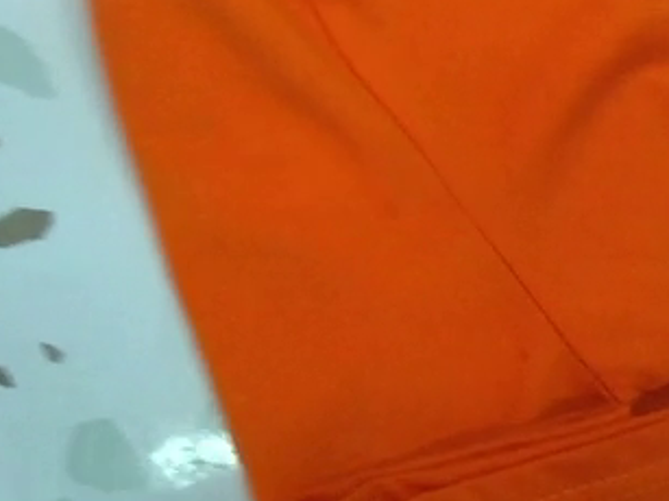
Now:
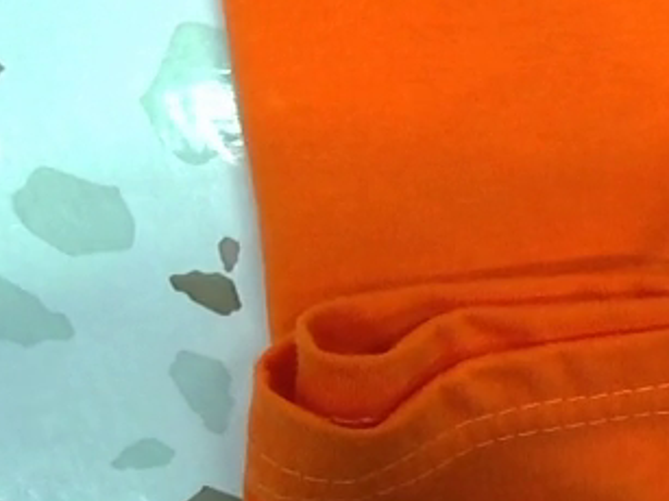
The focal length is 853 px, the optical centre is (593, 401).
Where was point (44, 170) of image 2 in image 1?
out of view
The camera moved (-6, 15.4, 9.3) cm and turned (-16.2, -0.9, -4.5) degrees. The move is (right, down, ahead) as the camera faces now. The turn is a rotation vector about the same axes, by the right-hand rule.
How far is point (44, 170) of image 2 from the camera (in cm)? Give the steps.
Match in image 1: out of view, so can't triangulate
Estimated depth: about 12.2 cm
